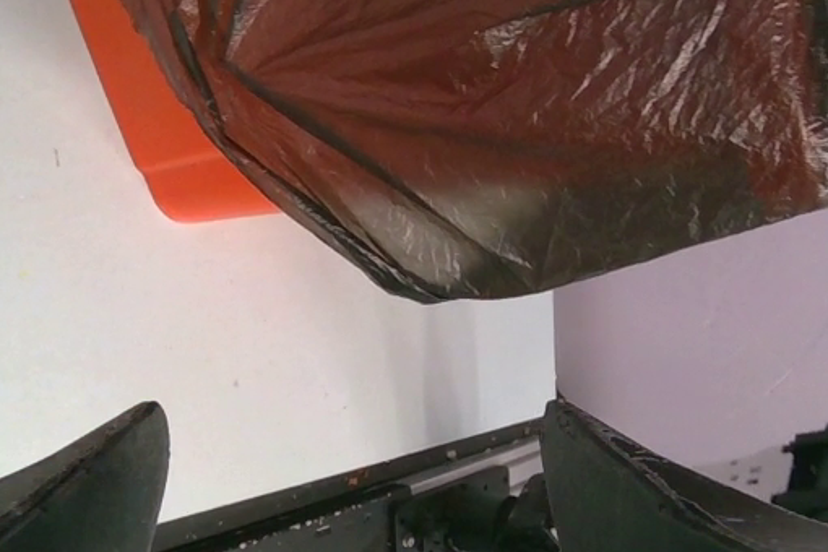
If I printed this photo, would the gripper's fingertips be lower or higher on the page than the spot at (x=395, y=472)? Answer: In the photo, the gripper's fingertips appear higher than the spot at (x=395, y=472).
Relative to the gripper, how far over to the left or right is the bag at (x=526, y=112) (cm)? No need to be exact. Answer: 5 centimeters to the right, roughly.
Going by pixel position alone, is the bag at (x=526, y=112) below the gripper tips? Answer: No.
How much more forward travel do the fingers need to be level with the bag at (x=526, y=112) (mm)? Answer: 89 millimeters or so.
